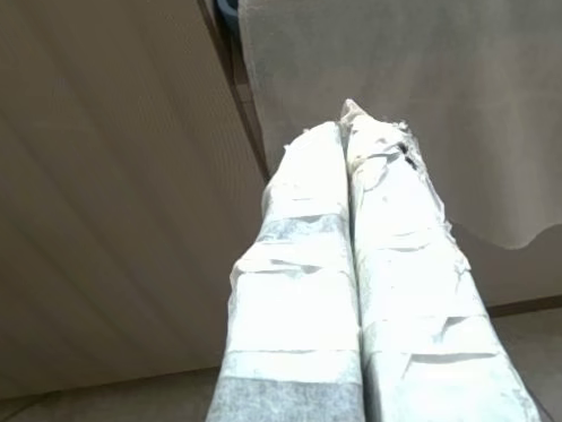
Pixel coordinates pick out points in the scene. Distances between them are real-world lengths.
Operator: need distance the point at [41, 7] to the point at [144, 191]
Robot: 0.152 m
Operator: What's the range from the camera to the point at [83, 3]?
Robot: 0.327 m
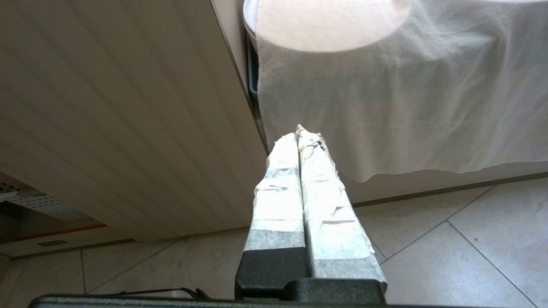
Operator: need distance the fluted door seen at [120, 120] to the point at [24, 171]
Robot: 0.217 m
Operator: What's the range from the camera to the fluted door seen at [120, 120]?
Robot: 0.363 m
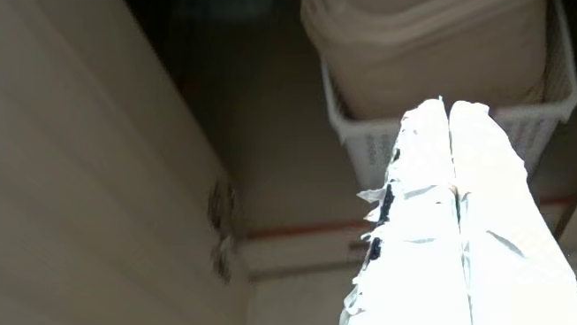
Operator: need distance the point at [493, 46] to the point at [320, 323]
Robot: 0.428 m
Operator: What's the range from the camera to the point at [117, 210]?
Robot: 0.447 m
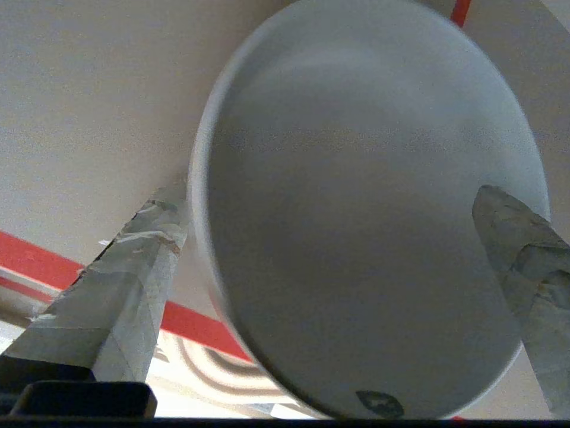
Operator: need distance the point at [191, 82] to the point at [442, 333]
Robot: 0.118 m
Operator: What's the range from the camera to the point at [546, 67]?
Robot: 0.230 m
